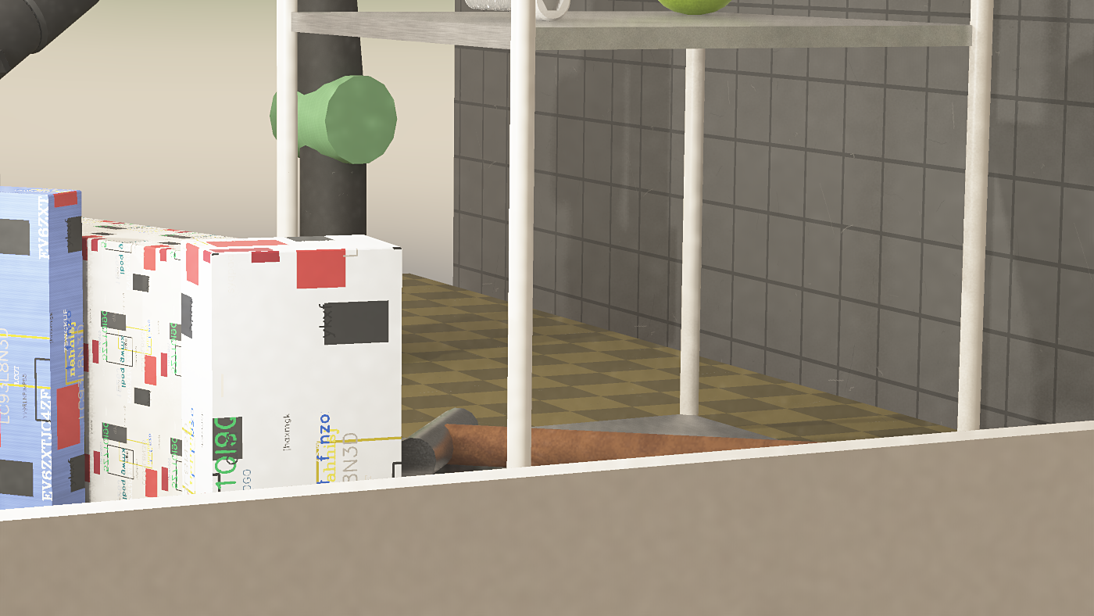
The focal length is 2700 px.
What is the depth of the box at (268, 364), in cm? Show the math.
Actual size ≈ 11.6 cm
Opposite edges: (181, 365), (401, 363)
Size in pixels = √((401 − 181)² + (365 − 363)²) = 220 px
Distance = focal length × actual size ÷ size in pixels = 2700 × 11.6 ÷ 220 = 142.4 cm
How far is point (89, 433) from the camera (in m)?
1.554
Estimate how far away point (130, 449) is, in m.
1.527
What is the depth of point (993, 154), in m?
1.918
